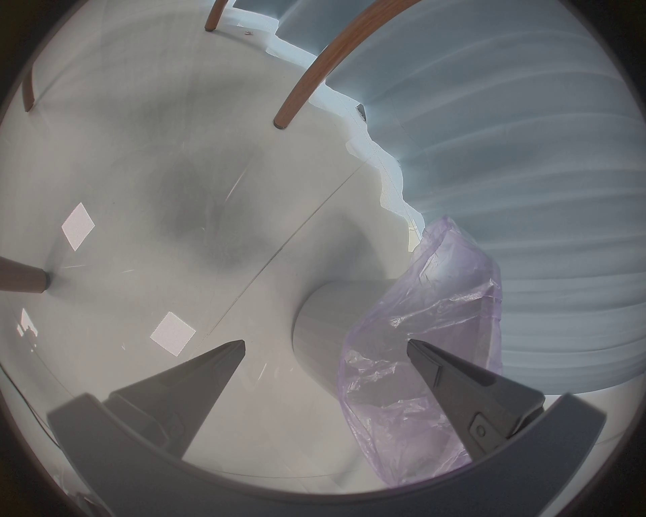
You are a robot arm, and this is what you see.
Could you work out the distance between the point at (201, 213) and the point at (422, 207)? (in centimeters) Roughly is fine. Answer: 55
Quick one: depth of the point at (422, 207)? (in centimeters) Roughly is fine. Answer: 48
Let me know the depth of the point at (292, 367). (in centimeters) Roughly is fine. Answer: 26
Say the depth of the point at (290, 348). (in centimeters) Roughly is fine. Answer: 26
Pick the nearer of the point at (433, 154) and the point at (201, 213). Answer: point at (201, 213)
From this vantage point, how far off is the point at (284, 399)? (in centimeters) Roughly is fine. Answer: 24
